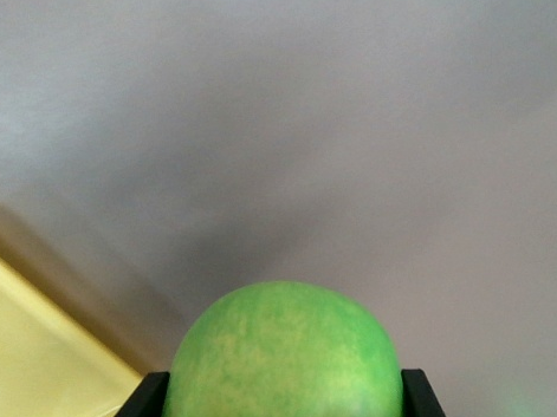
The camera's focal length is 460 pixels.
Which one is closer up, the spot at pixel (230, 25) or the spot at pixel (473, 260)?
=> the spot at pixel (230, 25)
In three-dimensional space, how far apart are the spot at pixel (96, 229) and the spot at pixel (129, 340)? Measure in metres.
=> approx. 0.117 meters
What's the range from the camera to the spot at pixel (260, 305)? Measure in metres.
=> approx. 0.147 meters
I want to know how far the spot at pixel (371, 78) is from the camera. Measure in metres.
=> approx. 0.311 meters
